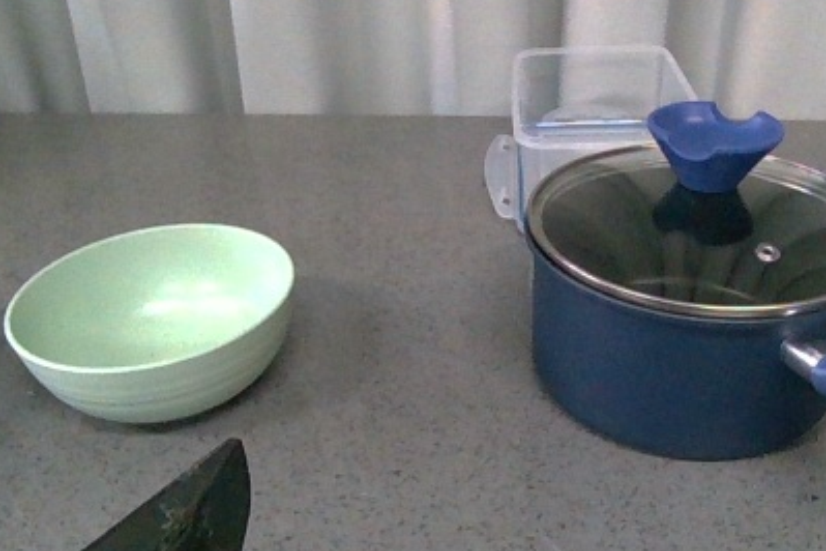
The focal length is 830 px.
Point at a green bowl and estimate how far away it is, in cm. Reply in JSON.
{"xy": [156, 324], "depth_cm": 46.1}
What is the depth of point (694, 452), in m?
0.379
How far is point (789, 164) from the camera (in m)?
0.428
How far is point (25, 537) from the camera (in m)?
0.345
